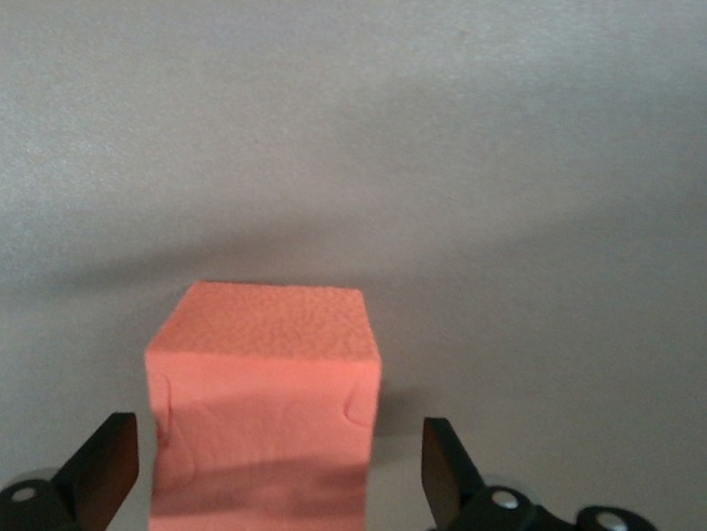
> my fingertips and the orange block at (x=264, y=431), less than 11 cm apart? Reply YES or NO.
YES.
